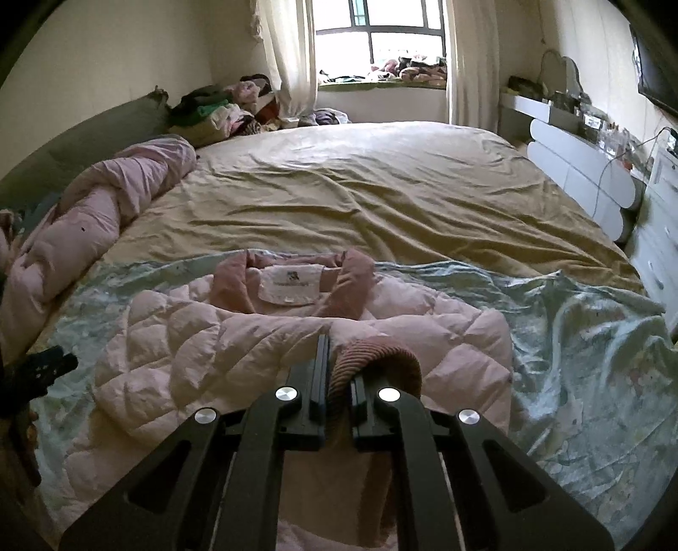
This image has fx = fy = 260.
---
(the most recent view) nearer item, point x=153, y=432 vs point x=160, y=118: point x=153, y=432
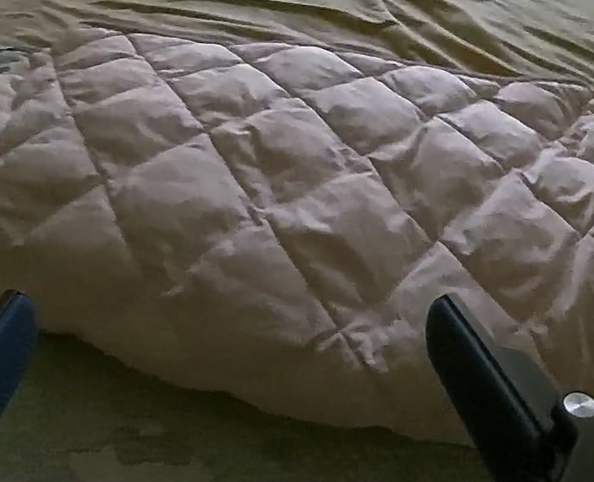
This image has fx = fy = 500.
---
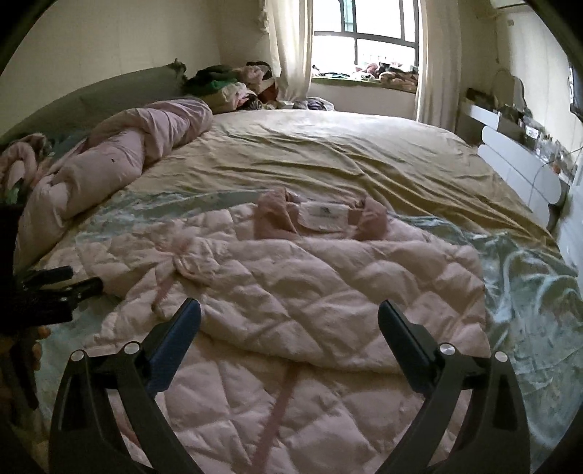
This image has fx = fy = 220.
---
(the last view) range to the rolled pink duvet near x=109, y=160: 574 mm
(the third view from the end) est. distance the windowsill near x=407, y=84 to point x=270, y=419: 2666 mm
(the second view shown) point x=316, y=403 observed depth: 243 mm
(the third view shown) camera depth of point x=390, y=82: 1843 mm
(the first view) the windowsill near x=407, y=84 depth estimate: 1863 mm
